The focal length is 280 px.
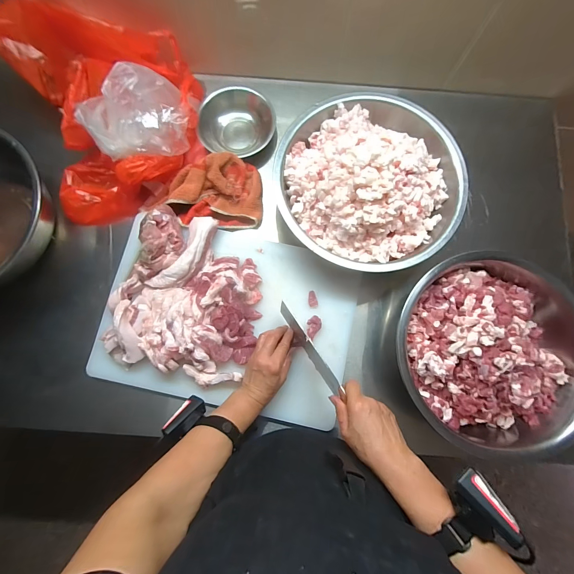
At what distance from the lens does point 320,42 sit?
766mm

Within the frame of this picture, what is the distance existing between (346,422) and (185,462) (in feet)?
0.717

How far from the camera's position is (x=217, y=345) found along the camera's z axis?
20.34 inches

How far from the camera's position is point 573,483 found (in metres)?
1.283

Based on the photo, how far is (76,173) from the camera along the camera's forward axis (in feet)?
1.785

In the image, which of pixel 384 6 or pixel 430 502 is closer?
pixel 430 502

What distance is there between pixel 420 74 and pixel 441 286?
0.641 m

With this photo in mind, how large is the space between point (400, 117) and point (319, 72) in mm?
381

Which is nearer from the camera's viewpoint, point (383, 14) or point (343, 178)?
point (343, 178)

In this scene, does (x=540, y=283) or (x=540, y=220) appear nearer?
(x=540, y=283)

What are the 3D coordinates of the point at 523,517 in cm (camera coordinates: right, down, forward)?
(101.5, 99.3, 121.6)

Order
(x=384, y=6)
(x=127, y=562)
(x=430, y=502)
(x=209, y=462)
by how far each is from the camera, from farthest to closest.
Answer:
1. (x=384, y=6)
2. (x=209, y=462)
3. (x=430, y=502)
4. (x=127, y=562)

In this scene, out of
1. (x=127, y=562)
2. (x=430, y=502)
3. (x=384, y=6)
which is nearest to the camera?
(x=127, y=562)

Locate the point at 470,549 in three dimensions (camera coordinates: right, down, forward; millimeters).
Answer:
(191, 273, 294)

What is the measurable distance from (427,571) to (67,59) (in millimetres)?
834

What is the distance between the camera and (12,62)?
18.92 inches

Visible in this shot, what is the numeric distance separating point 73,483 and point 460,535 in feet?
4.208

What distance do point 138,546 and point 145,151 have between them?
0.559 metres

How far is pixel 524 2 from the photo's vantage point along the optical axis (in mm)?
597

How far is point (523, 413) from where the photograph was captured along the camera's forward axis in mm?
507

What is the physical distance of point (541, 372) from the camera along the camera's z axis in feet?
1.655

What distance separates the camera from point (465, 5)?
2.168 feet

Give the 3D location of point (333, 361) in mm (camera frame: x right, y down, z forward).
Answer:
(88, 143, 540)
